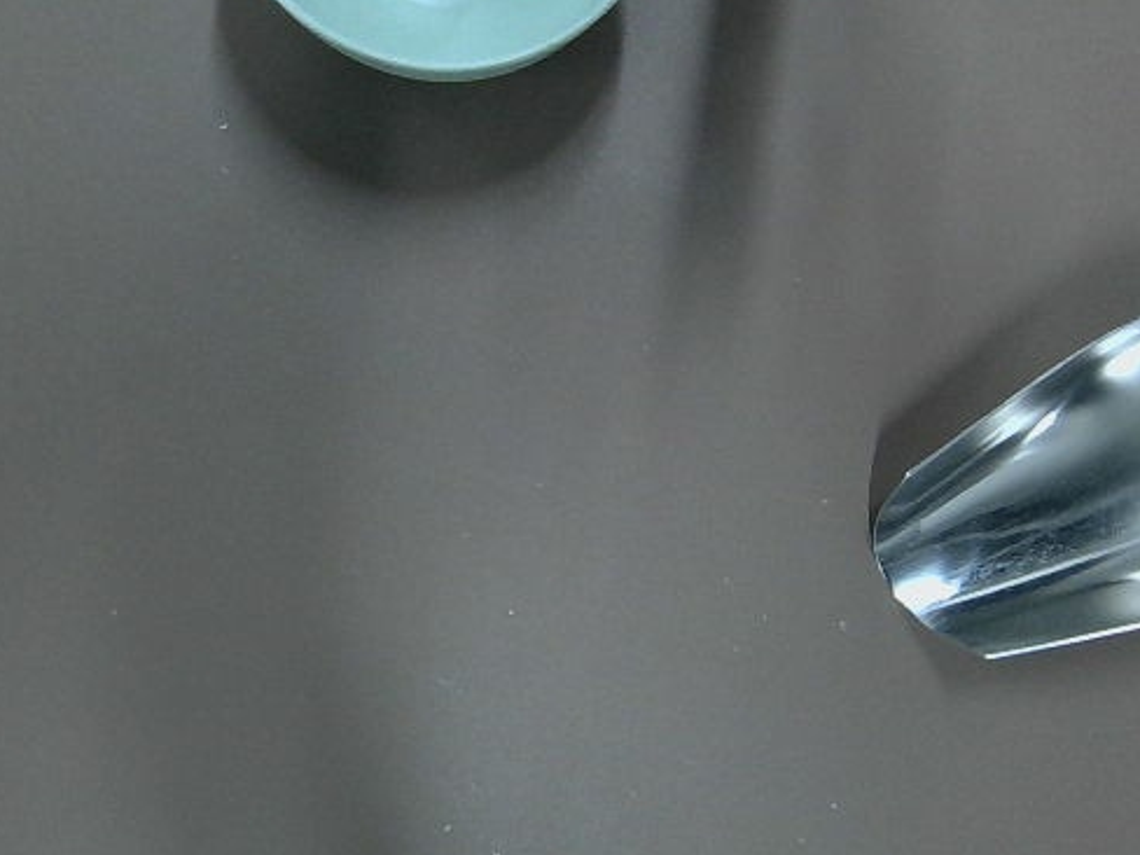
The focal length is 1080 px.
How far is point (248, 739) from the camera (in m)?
0.363
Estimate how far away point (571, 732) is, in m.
0.369
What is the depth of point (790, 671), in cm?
37.3
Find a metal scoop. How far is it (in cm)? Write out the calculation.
Position in the image: (1087, 512)
Edge pixels: (1052, 369), (1110, 634)
Apparent size = sqrt((1110 - 1052)**2 + (634 - 369)**2) = 271 px
Actual size ~ 9.1 cm
Distance from the camera = focal length * actual size / apparent size = 1080 * 9.1 / 271 = 36.3 cm
